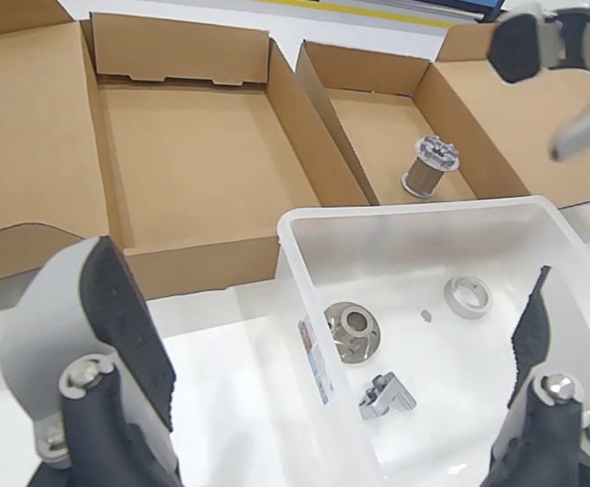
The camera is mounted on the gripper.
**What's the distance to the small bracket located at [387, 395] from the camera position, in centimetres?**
~34.4 cm

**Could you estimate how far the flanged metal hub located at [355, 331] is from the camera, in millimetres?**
~371 mm

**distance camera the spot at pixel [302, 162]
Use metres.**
~0.499 m

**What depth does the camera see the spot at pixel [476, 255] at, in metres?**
~0.474 m

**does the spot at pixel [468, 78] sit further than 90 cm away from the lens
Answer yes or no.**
No

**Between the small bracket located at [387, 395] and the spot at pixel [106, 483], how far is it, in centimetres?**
~30.7 cm

